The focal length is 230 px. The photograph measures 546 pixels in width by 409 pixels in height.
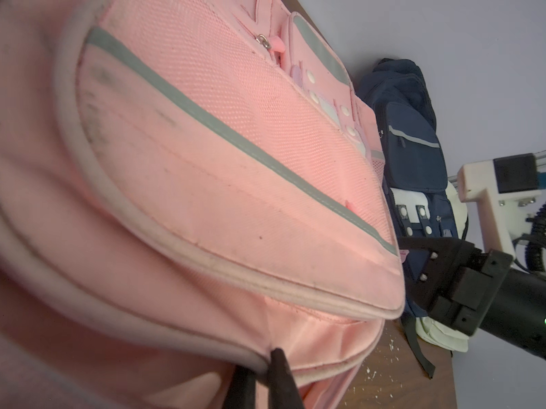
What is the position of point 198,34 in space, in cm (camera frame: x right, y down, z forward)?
(-4.0, -8.4, 11.9)

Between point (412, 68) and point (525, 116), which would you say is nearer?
point (412, 68)

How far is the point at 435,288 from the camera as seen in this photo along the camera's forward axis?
205 mm

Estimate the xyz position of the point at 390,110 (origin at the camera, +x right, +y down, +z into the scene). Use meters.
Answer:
(0.206, -0.154, 0.423)

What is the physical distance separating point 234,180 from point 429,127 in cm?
55.0

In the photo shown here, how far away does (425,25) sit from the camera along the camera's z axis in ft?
1.428

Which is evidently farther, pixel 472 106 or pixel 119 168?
pixel 472 106

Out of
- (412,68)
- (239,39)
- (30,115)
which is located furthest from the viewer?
(412,68)

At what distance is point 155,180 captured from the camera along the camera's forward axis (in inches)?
2.77

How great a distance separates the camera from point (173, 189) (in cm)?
7.4

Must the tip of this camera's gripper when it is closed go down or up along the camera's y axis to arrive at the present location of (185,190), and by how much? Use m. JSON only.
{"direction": "up", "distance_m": 0.056}

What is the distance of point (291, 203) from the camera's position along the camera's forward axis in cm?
11.6

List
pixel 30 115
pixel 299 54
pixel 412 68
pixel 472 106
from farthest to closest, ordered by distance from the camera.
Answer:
1. pixel 472 106
2. pixel 412 68
3. pixel 299 54
4. pixel 30 115

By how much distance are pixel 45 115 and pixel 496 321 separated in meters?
0.296

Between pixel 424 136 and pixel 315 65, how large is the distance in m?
0.327

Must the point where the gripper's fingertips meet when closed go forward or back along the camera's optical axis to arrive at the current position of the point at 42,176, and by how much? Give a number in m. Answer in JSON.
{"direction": "back", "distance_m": 0.037}

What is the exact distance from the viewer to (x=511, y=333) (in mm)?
188

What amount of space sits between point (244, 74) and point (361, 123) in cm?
22.9

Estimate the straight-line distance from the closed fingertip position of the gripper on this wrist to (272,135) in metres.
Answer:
0.101

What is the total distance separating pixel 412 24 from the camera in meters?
0.436

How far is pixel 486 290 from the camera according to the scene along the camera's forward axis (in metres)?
0.187

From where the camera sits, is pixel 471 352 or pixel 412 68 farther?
pixel 471 352

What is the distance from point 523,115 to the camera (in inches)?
22.14

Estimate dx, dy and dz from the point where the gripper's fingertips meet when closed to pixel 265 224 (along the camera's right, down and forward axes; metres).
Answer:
(0.003, -0.044, 0.003)

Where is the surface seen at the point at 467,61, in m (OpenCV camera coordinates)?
(0.376, -0.262, 0.479)

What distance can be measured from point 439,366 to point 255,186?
60.8 centimetres

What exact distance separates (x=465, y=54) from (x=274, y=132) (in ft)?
1.769
